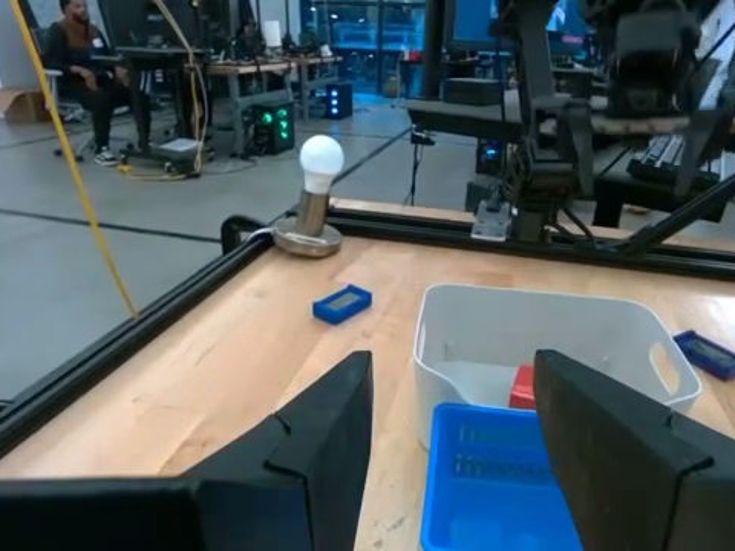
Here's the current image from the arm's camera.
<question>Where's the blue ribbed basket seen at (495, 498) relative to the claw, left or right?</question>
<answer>Right.</answer>
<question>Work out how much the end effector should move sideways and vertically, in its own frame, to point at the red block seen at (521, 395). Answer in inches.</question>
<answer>Right 3 inches, down 6 inches.</answer>
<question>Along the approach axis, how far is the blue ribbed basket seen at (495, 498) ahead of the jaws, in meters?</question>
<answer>Roughly 0.17 meters.</answer>
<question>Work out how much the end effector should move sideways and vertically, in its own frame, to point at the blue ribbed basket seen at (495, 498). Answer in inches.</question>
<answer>Right 2 inches, down 8 inches.</answer>
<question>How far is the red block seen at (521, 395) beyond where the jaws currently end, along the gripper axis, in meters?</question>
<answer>Roughly 0.24 meters.</answer>
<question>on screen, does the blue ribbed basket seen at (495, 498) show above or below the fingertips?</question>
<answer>Below.</answer>
